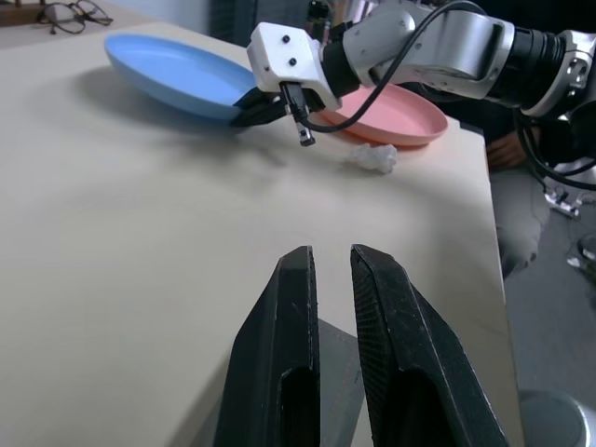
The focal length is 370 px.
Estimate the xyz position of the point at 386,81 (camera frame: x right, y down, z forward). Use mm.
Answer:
(70, -117, 293)

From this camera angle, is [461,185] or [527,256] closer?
[461,185]

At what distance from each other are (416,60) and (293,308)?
0.284 meters

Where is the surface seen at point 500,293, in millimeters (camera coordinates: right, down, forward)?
(156, 53, 282)

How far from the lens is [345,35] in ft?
1.029

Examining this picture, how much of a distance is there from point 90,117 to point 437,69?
32.0 centimetres

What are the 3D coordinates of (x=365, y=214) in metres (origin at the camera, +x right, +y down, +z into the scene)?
(0.058, -0.010, 0.325)

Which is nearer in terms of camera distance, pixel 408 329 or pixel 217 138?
pixel 408 329

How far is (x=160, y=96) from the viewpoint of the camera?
0.352 m

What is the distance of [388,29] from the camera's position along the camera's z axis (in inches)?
11.52

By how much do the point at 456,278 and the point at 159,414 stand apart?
0.226 meters

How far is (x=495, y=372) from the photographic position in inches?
8.82

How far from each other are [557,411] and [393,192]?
24.7cm

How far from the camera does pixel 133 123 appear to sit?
1.181ft

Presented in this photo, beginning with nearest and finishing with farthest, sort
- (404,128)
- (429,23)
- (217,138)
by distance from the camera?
(429,23), (217,138), (404,128)

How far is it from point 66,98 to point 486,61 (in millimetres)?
398

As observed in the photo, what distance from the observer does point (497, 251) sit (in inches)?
12.76

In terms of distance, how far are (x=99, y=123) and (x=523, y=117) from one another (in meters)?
0.394

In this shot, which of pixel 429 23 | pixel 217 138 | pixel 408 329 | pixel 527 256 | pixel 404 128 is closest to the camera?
pixel 408 329

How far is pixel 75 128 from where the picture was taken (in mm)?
334

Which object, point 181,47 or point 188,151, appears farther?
point 181,47

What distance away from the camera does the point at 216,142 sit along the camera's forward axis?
365 mm

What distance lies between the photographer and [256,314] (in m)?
0.070
